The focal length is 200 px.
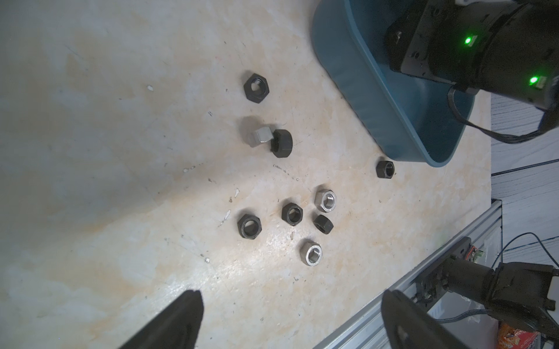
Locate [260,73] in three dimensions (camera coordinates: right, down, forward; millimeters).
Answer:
(-25, -102, 192)

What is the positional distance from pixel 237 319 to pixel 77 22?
25.4cm

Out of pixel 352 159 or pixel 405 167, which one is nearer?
pixel 352 159

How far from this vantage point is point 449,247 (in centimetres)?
40.5

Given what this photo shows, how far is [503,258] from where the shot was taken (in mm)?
546

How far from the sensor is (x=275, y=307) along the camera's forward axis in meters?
0.217

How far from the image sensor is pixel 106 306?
146mm

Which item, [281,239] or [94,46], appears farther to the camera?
[281,239]

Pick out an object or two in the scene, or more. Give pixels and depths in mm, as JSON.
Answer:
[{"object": "bench", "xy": [121, 150], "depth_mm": 145}]

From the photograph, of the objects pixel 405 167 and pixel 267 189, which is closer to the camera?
pixel 267 189

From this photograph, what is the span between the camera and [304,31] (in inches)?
8.33

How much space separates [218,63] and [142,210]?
13.3cm

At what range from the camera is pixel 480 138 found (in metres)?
0.447

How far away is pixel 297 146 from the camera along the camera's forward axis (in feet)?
0.714

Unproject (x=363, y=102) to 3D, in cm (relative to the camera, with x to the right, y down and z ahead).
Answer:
(8.8, -8.6, 22.2)

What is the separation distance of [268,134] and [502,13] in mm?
184

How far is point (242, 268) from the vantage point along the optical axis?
19.6 centimetres

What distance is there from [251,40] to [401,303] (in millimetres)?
218
